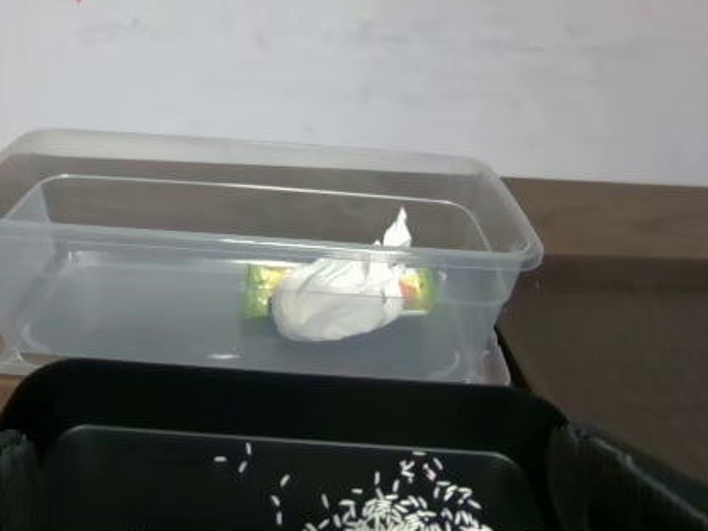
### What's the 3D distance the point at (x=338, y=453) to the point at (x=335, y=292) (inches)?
3.3 inches

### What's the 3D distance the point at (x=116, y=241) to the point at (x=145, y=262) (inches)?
0.8 inches

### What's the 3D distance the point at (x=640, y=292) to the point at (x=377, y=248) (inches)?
11.3 inches

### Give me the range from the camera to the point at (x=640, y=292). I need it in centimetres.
It's about 46.5 centimetres away.

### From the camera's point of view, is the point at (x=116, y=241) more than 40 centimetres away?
no

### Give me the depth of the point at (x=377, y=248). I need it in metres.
Around 0.278 metres.

